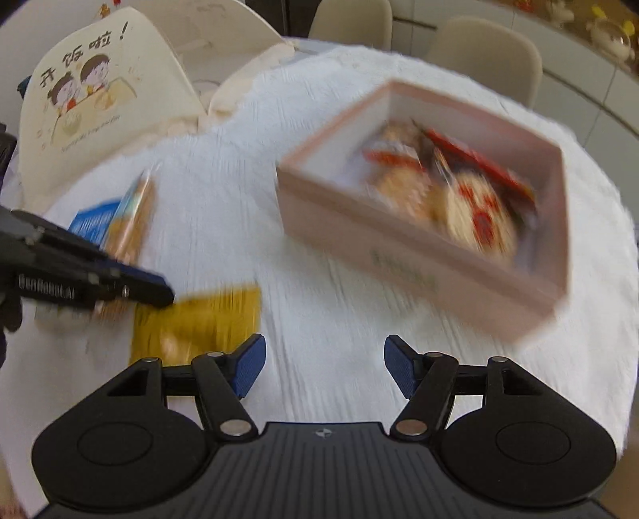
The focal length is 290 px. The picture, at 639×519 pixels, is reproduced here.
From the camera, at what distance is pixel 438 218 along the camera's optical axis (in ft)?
0.632

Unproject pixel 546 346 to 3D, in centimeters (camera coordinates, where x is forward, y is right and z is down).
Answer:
(17.3, 17.0, 5.9)

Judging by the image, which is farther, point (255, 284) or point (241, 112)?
point (241, 112)

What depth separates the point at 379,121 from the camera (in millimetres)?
282

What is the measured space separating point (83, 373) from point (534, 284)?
0.319 meters

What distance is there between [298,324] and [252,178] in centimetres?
16.0

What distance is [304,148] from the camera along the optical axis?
0.198m

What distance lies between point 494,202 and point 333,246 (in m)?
0.134

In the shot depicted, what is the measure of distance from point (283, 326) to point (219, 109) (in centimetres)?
32.7

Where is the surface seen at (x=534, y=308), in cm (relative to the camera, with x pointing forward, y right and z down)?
(13.9, 12.2, 2.3)

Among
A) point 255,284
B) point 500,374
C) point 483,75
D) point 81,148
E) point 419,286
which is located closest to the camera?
point 500,374

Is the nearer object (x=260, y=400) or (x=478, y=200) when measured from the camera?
(x=260, y=400)

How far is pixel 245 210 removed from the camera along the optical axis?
255 millimetres

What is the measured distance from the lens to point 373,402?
165mm

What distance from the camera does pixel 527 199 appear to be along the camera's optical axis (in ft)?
0.648

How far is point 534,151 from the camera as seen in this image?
0.741 feet

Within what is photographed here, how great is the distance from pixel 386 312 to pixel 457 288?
0.051 meters

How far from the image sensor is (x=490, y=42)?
1.946 feet

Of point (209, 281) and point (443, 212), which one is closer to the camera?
point (443, 212)

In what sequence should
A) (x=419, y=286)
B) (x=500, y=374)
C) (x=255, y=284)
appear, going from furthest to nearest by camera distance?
(x=255, y=284), (x=419, y=286), (x=500, y=374)

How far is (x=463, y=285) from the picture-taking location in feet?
0.532

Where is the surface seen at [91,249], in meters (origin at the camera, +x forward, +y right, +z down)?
(0.160, -0.160, -0.013)

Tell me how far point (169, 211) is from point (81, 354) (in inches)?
6.28
